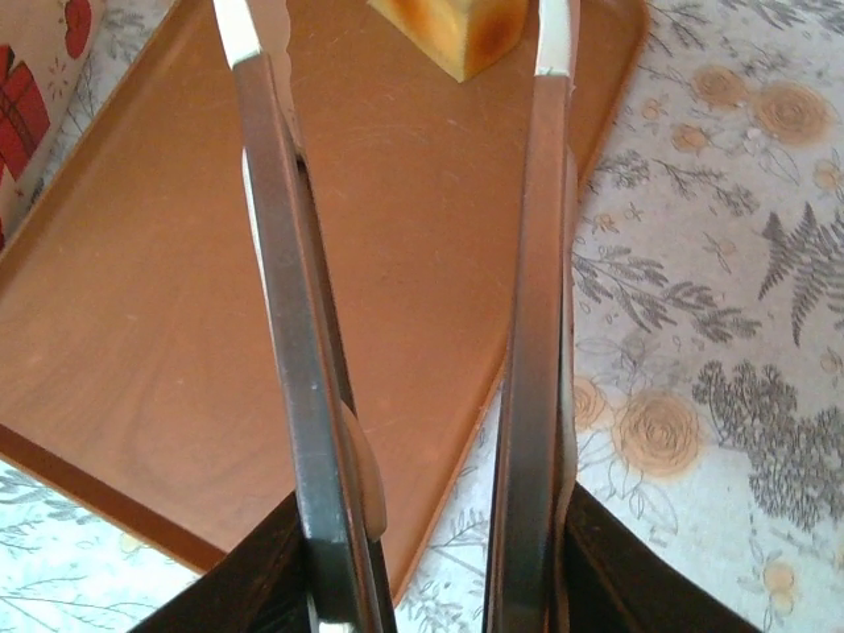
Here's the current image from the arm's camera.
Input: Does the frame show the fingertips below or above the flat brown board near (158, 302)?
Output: Below.
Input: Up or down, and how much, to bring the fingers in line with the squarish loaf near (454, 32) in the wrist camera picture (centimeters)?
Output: 8.6 cm up.
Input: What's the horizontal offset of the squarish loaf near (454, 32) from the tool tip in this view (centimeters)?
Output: 1.3 cm right.
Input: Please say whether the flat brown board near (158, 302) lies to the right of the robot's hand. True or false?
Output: False.
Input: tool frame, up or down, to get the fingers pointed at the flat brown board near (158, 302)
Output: Down.
